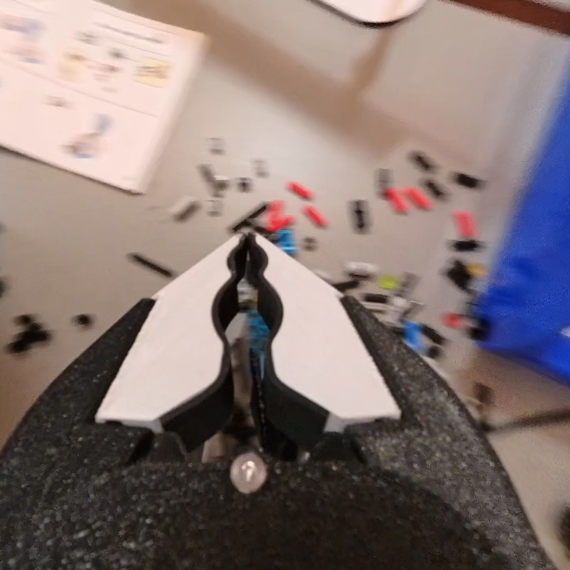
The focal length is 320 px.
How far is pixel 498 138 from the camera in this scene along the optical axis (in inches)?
8.24

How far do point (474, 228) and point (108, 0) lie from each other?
0.306m

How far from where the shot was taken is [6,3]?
0.200 meters

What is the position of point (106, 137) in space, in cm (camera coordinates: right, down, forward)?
(-12.7, -10.4, 20.6)

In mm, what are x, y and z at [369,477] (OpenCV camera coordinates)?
(13, 30, 54)

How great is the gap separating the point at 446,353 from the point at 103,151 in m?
0.255

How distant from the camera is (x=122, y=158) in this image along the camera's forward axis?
20.4cm

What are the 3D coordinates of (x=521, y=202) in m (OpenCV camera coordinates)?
(0.136, -0.049, 0.199)

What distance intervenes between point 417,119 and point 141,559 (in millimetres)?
245

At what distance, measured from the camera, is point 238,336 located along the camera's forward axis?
19.7cm

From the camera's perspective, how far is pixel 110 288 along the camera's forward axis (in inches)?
7.82

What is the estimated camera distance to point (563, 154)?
0.177 metres

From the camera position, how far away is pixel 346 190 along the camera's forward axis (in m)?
0.206

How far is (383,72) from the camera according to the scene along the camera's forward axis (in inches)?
8.41

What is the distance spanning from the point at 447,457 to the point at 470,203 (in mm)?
184

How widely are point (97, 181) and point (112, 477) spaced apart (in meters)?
0.214

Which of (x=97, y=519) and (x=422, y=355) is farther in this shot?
(x=422, y=355)

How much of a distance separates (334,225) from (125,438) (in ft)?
0.561

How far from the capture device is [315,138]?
209 millimetres

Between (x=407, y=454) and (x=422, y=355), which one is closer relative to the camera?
(x=407, y=454)
